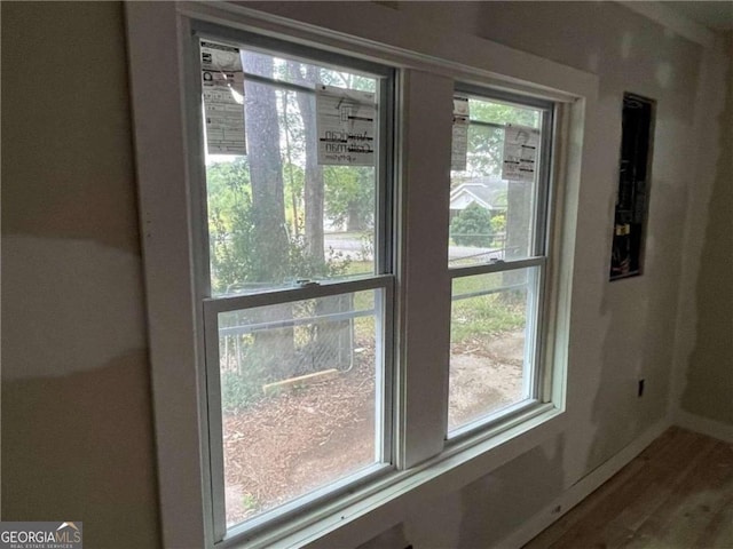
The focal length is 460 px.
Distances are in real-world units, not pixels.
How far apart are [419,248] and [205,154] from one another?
769 mm

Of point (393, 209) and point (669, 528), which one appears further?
point (669, 528)

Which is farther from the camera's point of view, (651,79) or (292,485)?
(651,79)

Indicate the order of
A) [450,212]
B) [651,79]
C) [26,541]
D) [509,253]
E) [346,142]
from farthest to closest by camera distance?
1. [651,79]
2. [509,253]
3. [450,212]
4. [346,142]
5. [26,541]

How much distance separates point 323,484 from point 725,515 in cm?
226

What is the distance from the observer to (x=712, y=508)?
2.47 meters

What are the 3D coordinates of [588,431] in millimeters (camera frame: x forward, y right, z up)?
(2520, 1210, -860)

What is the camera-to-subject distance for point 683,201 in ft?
9.78

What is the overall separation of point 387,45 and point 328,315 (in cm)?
85

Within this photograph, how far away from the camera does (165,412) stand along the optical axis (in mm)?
1104

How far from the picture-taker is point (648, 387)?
119 inches

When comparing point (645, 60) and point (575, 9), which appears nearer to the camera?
point (575, 9)

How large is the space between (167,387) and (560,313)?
182 centimetres

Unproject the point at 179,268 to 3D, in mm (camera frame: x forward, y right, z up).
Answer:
(1087, -441, 15)

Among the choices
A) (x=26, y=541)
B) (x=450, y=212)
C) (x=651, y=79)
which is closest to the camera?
(x=26, y=541)

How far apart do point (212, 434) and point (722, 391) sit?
135 inches

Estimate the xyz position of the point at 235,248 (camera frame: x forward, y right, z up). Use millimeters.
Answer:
(1279, -363, 71)

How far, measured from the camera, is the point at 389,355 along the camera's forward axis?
65.2 inches

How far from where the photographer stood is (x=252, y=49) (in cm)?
124

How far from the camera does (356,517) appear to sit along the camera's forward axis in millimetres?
1502

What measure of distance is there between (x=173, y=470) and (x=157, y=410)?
0.17 metres

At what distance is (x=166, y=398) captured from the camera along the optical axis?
1102 mm

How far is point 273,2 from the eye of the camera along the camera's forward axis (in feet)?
3.75
